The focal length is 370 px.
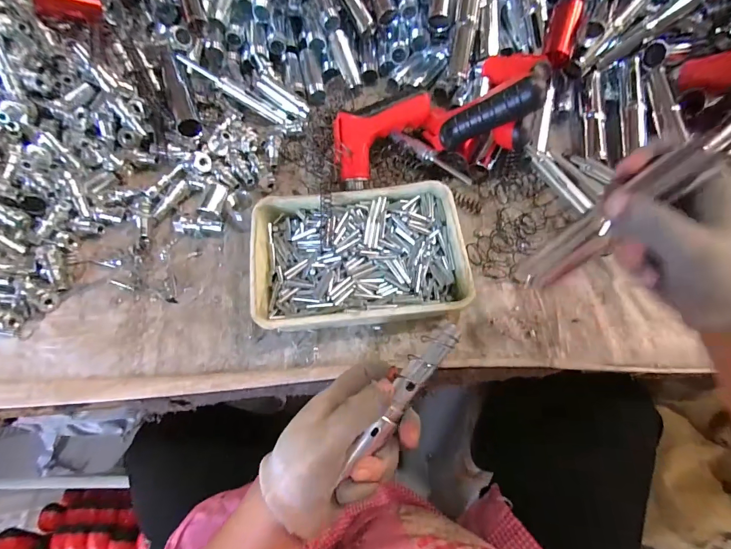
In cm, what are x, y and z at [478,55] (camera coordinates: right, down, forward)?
(13.9, -26.8, 45.2)

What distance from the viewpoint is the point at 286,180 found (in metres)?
0.433

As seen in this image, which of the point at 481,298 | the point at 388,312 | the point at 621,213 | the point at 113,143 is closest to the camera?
the point at 621,213

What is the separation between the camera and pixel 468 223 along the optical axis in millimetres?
405

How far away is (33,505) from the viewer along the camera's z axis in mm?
683

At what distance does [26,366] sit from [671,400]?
2.383ft

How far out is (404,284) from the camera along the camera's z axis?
1.155 feet

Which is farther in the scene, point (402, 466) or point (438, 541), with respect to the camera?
point (402, 466)

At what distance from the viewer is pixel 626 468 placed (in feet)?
1.429

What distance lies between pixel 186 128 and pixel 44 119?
0.169m

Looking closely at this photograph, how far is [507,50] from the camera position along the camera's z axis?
1.534ft

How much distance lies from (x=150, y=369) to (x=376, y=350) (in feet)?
0.694

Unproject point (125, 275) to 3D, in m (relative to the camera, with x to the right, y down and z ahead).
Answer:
(-0.250, 0.001, 0.385)

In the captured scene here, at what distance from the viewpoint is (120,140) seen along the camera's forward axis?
0.437 m

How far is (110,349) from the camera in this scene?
351mm

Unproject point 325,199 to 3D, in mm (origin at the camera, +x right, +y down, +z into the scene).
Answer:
(-40, -74, 365)

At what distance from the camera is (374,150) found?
1.435ft

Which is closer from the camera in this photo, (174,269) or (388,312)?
(388,312)

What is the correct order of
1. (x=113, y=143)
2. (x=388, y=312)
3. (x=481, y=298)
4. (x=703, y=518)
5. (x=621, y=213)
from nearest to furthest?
(x=621, y=213), (x=388, y=312), (x=481, y=298), (x=113, y=143), (x=703, y=518)

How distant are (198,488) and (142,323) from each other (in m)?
0.281

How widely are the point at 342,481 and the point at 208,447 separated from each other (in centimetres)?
35.4

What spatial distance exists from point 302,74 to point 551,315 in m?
0.417

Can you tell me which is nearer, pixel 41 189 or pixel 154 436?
pixel 41 189
